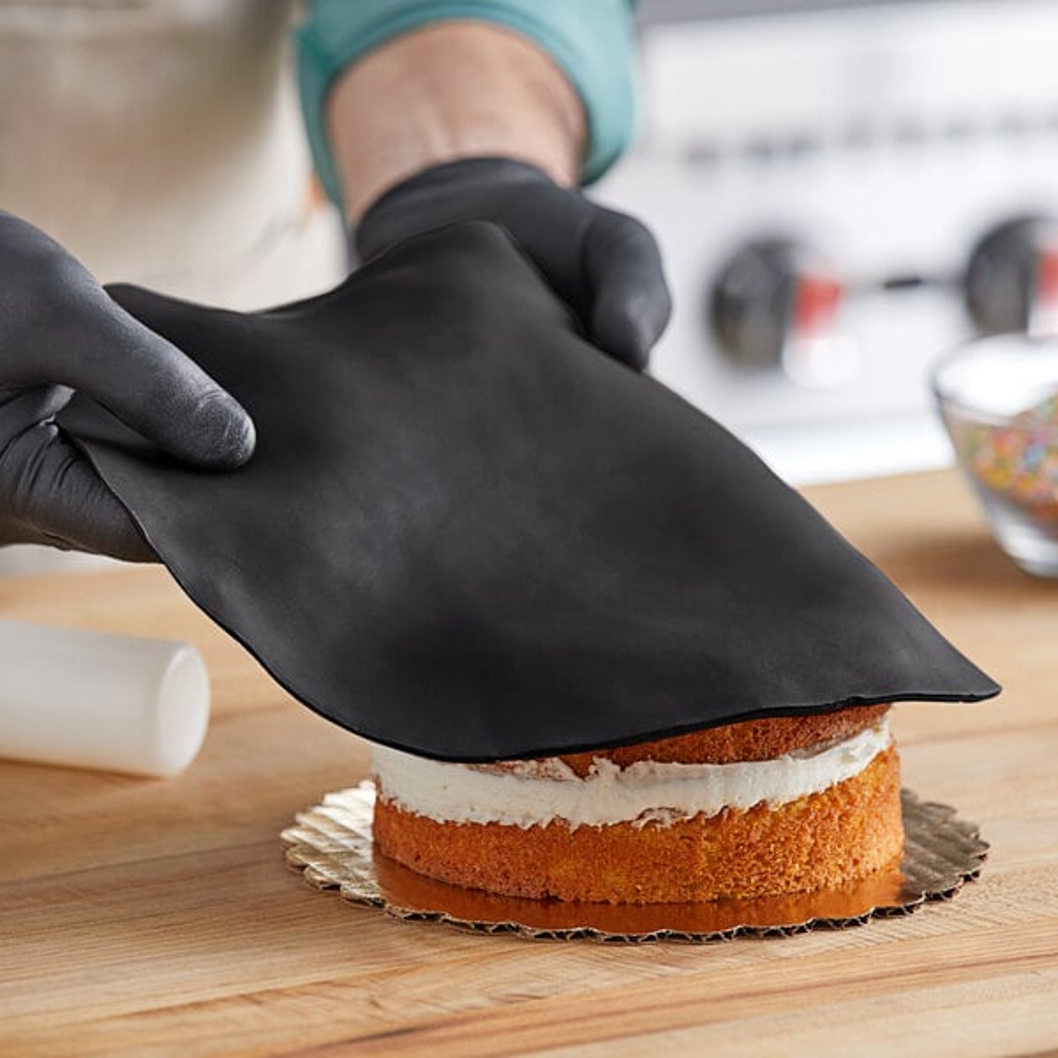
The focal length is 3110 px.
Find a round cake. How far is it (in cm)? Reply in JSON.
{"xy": [658, 812], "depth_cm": 87.6}
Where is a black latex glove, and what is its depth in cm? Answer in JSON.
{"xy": [551, 240], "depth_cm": 104.6}
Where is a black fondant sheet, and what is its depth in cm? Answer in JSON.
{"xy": [505, 528], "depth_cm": 87.7}
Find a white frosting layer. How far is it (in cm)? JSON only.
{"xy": [612, 787], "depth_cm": 87.3}
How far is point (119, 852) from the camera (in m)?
0.94
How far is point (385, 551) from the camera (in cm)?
86.4
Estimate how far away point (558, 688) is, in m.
0.84
